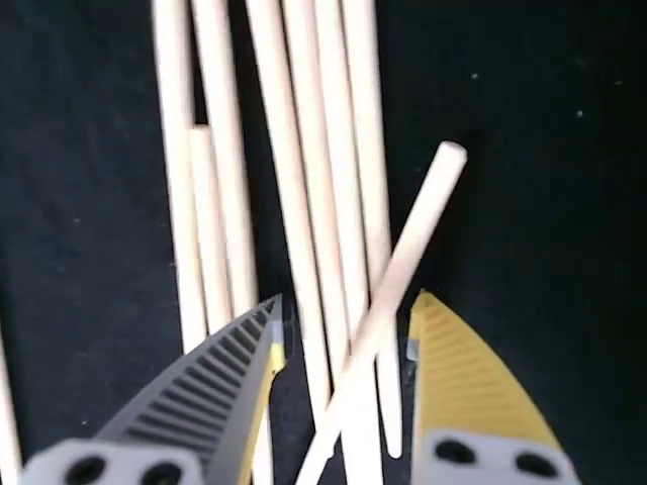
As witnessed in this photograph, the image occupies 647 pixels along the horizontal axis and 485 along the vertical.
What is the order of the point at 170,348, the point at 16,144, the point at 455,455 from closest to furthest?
the point at 455,455 < the point at 16,144 < the point at 170,348

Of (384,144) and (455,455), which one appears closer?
(455,455)

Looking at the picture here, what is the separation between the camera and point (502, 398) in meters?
0.087

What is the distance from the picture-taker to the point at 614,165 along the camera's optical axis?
114 mm

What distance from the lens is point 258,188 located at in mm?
124

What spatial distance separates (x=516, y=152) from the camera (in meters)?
0.114

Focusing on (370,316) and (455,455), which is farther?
(370,316)

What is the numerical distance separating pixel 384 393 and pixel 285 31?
10.5cm

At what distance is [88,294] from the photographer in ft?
0.459

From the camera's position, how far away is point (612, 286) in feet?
0.413

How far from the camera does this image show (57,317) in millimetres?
144

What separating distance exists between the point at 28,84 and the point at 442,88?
0.339ft

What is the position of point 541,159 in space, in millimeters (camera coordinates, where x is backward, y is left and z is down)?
(-114, -56, -19)

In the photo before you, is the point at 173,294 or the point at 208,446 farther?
the point at 173,294

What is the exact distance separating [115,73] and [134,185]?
0.029 meters

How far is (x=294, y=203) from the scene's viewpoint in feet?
0.403

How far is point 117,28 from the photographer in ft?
0.365

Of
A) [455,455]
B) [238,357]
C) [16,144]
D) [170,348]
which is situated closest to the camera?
[455,455]

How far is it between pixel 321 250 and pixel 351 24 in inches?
2.22

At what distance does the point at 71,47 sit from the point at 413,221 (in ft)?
0.314

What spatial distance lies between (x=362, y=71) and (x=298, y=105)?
17 mm

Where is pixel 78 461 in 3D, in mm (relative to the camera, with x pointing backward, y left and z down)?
(-71, 36, 35)

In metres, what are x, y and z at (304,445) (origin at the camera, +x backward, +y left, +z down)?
(-0.153, 0.003, 0.069)
